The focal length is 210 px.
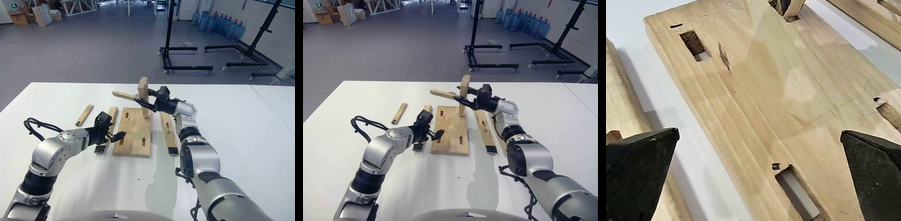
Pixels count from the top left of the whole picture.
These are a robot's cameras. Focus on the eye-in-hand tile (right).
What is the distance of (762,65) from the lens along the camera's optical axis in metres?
0.171

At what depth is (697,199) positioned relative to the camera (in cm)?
14.2

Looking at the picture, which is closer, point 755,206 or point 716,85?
point 755,206

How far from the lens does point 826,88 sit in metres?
0.160

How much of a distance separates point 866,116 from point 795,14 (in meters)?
0.113

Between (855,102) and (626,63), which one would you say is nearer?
(855,102)

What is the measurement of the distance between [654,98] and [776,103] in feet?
0.338

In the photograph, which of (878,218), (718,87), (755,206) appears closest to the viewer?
(878,218)

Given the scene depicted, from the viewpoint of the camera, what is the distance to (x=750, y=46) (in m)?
0.181

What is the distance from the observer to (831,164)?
0.430 feet

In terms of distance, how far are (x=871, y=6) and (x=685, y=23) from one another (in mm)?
185

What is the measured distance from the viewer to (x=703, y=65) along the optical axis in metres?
0.170

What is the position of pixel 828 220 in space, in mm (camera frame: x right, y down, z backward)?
(43, 63, -117)

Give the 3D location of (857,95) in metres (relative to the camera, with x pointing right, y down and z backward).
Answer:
(0.079, -0.012, -0.157)

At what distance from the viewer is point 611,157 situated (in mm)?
62

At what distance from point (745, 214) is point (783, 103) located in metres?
0.080

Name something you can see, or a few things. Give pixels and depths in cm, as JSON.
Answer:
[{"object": "board", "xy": [807, 109], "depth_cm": 15.0}]

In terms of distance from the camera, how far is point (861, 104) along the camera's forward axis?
0.153 metres
